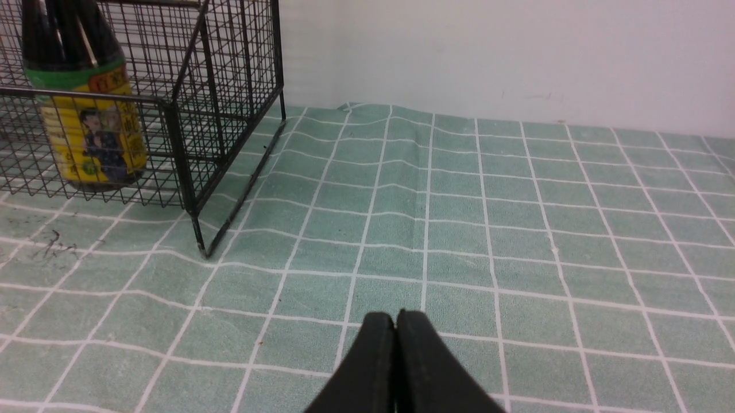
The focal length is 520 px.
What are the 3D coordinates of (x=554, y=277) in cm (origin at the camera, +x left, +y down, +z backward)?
(-12.5, 4.4, -37.0)

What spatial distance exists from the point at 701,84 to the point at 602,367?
0.381 m

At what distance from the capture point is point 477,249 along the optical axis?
1.289 feet

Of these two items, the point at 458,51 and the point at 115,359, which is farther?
the point at 458,51

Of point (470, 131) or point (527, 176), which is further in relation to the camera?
point (470, 131)

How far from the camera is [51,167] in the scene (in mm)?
466

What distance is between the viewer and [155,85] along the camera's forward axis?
1.811ft

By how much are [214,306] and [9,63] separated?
0.433m

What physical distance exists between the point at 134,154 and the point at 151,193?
0.071 m

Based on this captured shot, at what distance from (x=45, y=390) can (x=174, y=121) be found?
0.532 ft

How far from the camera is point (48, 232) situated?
1.279ft

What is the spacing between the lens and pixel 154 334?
313 mm

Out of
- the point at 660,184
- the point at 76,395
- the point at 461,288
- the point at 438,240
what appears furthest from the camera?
the point at 660,184

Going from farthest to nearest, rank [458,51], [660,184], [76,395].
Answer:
[458,51], [660,184], [76,395]

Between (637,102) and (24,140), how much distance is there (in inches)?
24.39

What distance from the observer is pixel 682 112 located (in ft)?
1.837

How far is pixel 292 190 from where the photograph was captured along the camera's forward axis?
0.447m

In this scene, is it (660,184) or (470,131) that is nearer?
(660,184)

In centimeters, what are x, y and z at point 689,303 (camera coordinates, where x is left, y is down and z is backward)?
(-21.0, 5.9, -35.3)

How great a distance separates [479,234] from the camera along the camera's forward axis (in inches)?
16.03

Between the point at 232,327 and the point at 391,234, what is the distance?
0.140 metres

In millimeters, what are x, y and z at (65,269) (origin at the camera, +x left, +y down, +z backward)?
(213, 37, -356)

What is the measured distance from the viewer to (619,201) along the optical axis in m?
0.458
